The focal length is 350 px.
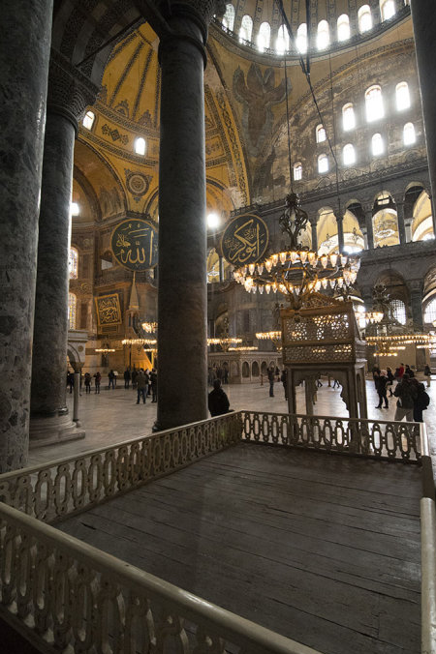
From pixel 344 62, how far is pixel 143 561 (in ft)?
83.4

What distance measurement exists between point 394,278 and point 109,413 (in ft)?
65.6

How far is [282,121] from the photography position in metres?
21.3

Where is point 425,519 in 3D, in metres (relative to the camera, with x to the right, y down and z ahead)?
(1.01, 0.94, 1.70)

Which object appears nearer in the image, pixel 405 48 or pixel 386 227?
pixel 405 48

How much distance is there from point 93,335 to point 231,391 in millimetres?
11798

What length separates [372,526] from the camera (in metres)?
2.47

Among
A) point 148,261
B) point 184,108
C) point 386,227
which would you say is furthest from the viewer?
point 386,227

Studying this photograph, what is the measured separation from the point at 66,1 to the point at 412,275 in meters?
17.9

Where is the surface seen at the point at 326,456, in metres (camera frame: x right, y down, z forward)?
(1.33, 1.59, 4.30)

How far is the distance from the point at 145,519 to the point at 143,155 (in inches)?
849

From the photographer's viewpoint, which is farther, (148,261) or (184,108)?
(148,261)

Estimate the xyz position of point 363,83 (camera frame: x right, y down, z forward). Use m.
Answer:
(8.33, -13.93, 19.82)

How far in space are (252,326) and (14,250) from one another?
18.4 meters

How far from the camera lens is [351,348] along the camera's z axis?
5.51m

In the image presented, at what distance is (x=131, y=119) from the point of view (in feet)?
62.9

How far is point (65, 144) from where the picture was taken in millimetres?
6176

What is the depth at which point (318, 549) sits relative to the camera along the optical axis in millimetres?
2187

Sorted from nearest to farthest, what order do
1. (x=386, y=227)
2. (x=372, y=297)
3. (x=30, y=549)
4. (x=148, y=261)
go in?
(x=30, y=549) < (x=148, y=261) < (x=372, y=297) < (x=386, y=227)

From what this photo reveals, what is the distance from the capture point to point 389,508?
2.76m

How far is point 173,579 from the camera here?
1.89m

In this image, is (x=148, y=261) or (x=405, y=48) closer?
(x=148, y=261)

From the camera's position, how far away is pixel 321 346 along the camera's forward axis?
578 cm
